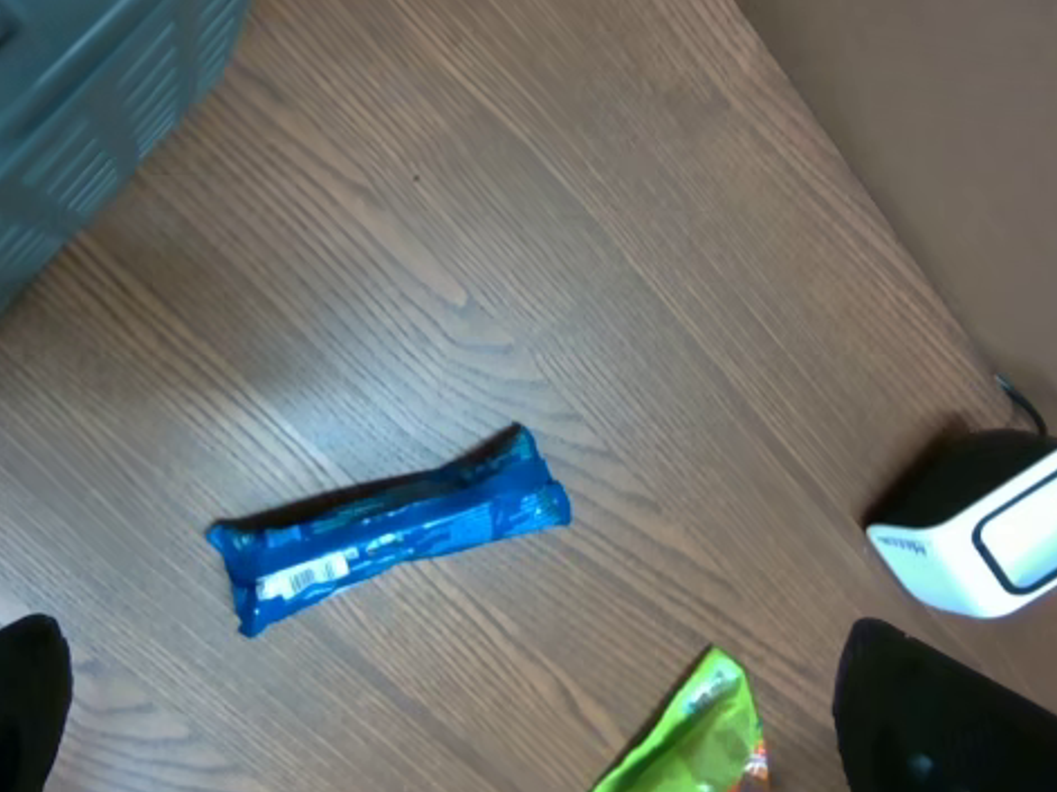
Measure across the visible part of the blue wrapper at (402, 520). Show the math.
True size ≈ 18.0 cm
Edges: (232, 581), (545, 469)
Size in pixels = √((545 - 232)² + (581 - 469)²) = 332 px
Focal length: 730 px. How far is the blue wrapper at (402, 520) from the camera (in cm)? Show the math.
Distance from the camera = focal length × true size / size in pixels = 730 × 18.0 / 332 = 39.6 cm
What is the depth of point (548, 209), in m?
0.430
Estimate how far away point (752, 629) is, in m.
0.501
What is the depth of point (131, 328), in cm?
37.4
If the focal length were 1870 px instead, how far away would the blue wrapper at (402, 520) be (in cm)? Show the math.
Distance from the camera = focal length × true size / size in pixels = 1870 × 18.0 / 332 = 101.4 cm
